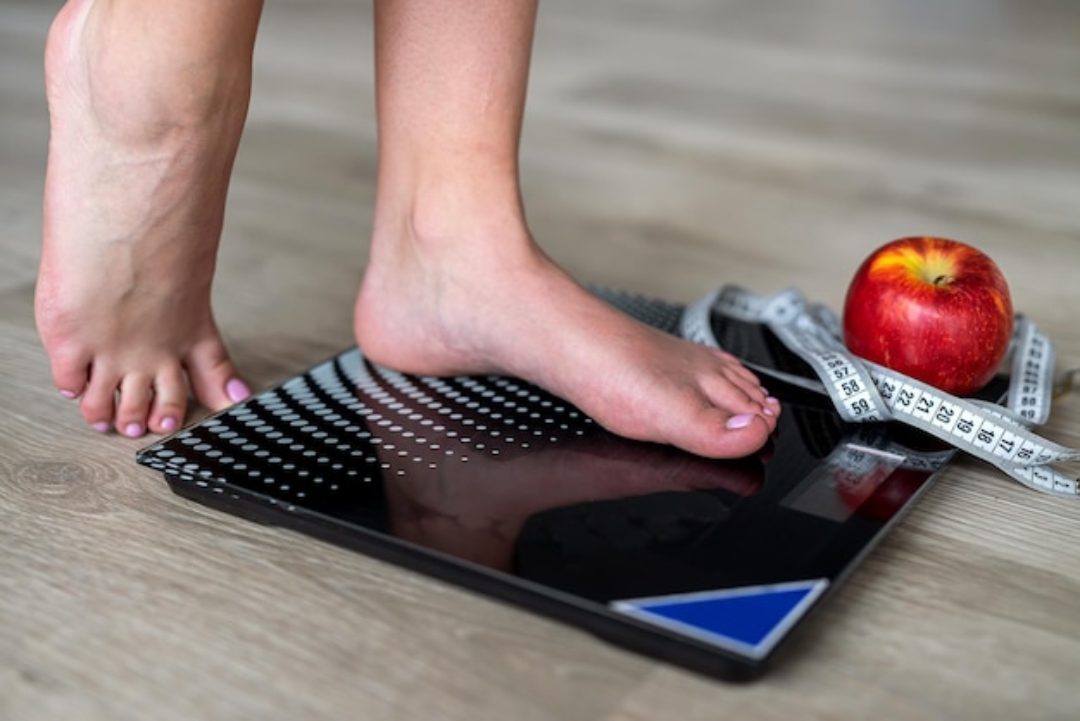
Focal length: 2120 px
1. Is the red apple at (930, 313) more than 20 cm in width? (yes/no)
no
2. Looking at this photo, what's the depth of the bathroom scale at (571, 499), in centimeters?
90.5 cm
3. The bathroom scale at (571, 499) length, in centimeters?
31.9 cm
